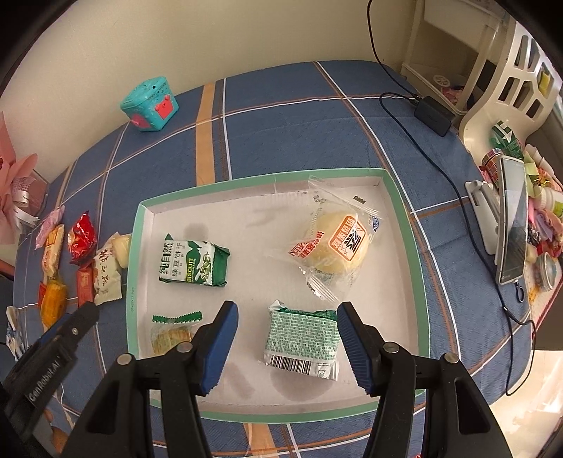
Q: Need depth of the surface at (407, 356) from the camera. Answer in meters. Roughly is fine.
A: 0.07 meters.
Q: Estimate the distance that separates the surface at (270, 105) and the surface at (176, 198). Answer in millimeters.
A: 203 millimeters.
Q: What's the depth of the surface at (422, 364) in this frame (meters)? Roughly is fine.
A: 0.07 meters.
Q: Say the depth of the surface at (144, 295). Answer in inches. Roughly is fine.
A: 8 inches.
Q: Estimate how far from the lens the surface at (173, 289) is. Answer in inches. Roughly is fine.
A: 8 inches.
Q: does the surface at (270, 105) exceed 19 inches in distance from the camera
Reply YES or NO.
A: NO.
